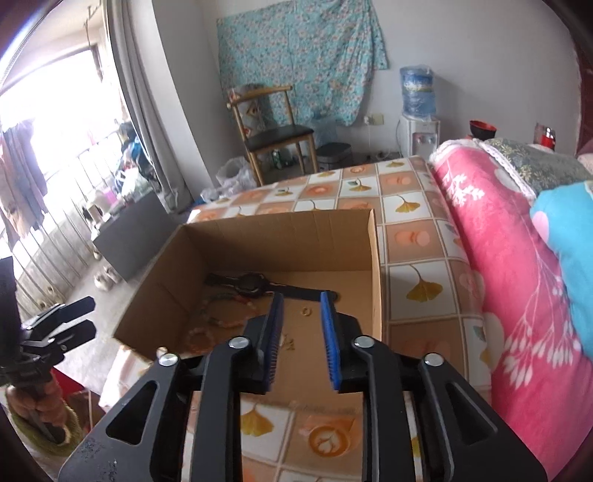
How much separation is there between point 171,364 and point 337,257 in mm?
282

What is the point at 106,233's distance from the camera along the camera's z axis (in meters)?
1.038

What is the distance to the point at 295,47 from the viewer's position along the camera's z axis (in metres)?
1.385

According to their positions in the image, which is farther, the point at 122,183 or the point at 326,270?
the point at 122,183

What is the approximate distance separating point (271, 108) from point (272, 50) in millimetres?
569

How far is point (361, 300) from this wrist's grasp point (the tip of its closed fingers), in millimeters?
189

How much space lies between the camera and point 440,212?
0.375 meters

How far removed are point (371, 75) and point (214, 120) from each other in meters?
1.406

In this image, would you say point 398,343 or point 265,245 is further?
point 265,245

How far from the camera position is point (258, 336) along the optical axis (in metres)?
0.085

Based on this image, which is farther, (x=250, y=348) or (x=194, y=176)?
(x=194, y=176)

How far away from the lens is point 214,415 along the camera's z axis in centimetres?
4.4

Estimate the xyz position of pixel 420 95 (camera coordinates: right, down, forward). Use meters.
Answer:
(0.917, -1.127, 1.299)

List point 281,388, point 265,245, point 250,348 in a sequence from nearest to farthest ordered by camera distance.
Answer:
point 250,348, point 281,388, point 265,245

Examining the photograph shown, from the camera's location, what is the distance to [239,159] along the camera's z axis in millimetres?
1767

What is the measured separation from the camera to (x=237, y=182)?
159.2 cm

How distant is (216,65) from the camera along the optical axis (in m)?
1.474

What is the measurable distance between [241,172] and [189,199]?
0.546m

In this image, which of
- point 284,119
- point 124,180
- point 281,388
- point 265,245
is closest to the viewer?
point 281,388

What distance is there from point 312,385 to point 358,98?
81.48 inches

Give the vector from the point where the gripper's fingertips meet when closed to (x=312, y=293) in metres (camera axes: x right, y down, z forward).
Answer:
(0.014, 0.038, 0.187)

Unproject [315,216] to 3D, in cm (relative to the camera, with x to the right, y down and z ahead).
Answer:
(1.8, -3.2, 28.9)

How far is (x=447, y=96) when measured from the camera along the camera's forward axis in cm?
144.0

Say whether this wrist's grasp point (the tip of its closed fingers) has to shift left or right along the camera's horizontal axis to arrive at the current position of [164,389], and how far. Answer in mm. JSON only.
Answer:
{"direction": "left", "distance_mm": 43}

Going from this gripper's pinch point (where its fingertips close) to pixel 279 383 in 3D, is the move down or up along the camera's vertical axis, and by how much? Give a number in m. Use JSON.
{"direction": "down", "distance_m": 0.134}

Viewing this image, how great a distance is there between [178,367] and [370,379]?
64 mm

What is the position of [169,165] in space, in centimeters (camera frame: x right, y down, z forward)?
(-105.5, -61.0, 152.0)
